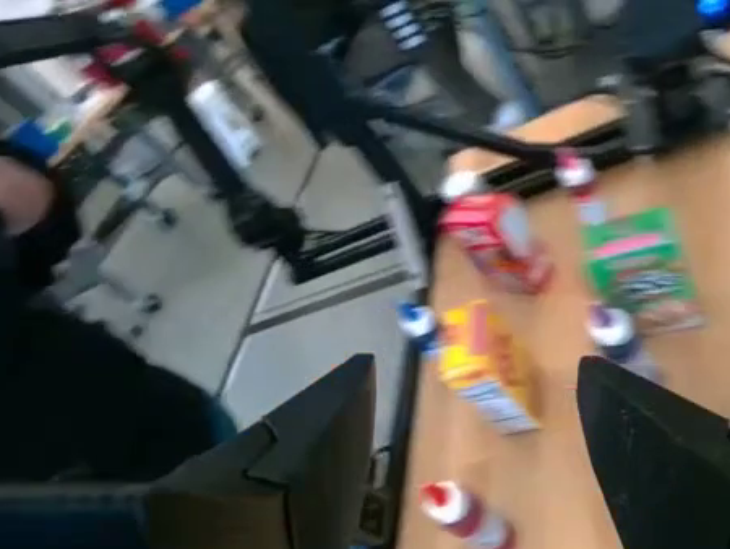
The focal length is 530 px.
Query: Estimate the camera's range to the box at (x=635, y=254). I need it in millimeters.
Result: It's 416 millimetres away.
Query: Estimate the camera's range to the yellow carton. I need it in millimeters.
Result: It's 425 millimetres away.
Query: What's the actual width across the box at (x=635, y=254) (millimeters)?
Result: The box at (x=635, y=254): about 71 millimetres.
